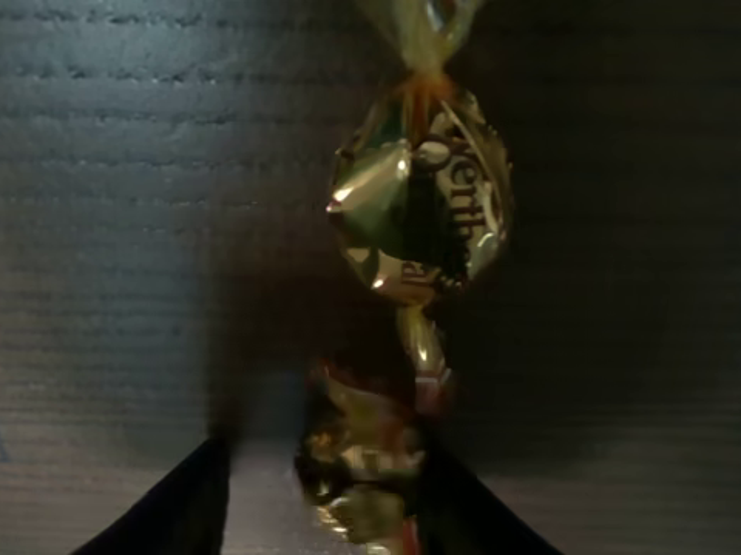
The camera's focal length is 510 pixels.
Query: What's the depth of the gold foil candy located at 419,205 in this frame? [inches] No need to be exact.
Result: ~2 in
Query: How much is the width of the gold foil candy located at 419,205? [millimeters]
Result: ~20 mm
